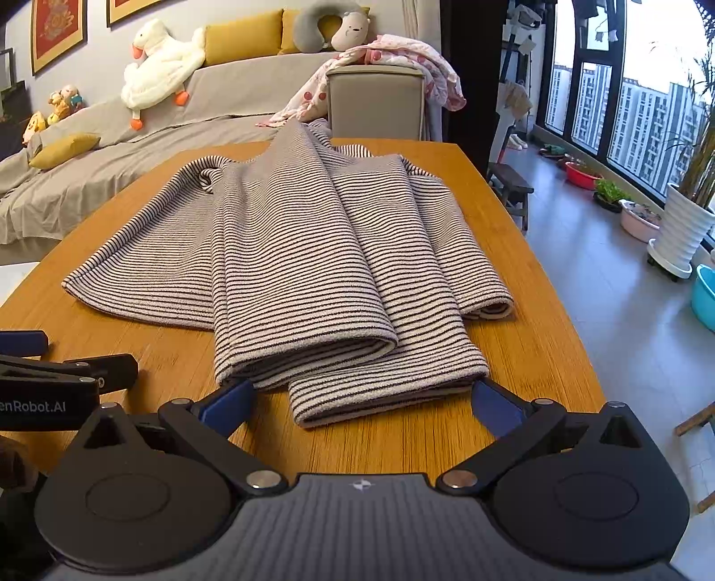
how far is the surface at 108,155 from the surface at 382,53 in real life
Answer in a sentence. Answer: The straight-line distance between the surface at 382,53 and the surface at 108,155 is 1168 mm.
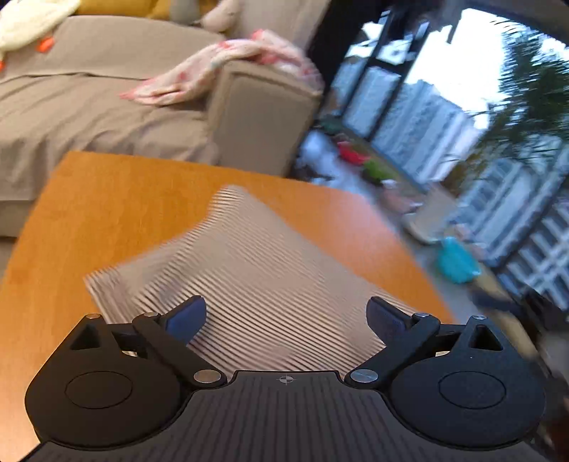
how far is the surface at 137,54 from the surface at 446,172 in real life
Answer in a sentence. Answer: The straight-line distance between the surface at 446,172 and the surface at 137,54 is 2063 mm.
